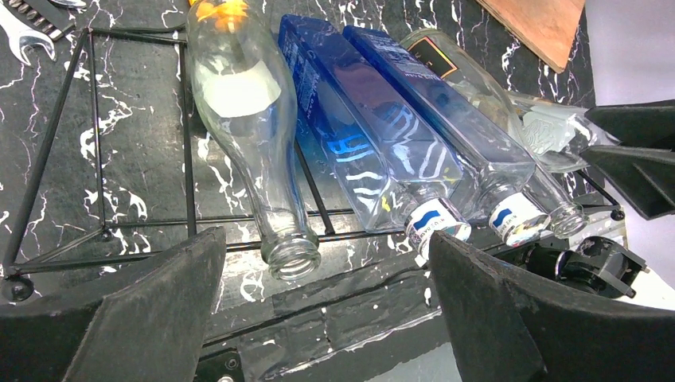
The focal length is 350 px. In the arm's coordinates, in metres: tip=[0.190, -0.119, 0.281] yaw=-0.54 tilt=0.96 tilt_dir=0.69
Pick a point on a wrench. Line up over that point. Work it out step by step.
Wrench: at (24, 37)
Where the gripper would land: (293, 227)
Gap right in the picture: about -0.182 m
Gap up in the picture: about 0.162 m
Picture right, in the arm's axes = (cos(yaw), sin(yaw)) = (cos(-0.54), sin(-0.54)) = (0.858, -0.514)
Picture up, in the arm's axes = (-sin(yaw), cos(yaw)) = (0.514, 0.858)
Move = gap right * picture right + gap up * picture up = -0.182 * (0.858, -0.514) + 0.162 * (0.514, 0.858) = (-0.073, 0.233) m
New position = tip + move = (0.190, -0.119) + (-0.073, 0.233) = (0.117, 0.114) m
Length of the move = sqrt((-0.073)^2 + 0.233^2) = 0.244 m
Lined up before the move (within 0.02 m)? 0.244 >= 0.02, so no
